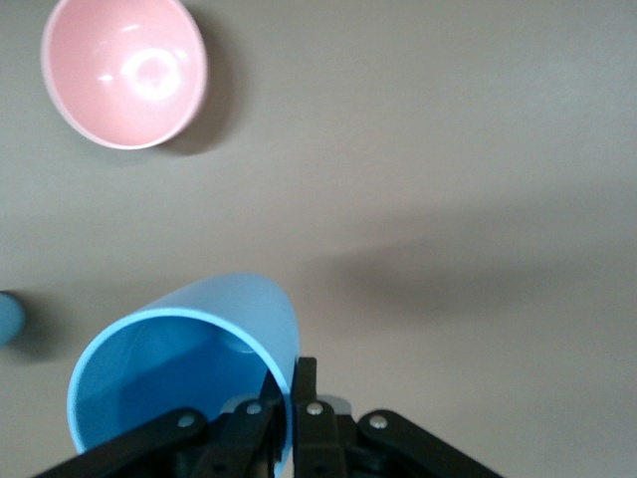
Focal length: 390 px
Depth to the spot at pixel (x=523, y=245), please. Approx. 37.9 cm
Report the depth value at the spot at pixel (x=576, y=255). Approx. 37.8 cm
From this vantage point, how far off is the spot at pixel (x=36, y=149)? Approx. 38.6 cm
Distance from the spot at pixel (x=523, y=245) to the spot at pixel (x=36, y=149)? Approx. 49.8 cm
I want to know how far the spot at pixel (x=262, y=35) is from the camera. Approx. 35.4 cm
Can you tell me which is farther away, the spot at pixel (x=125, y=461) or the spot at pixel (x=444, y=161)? The spot at pixel (x=444, y=161)
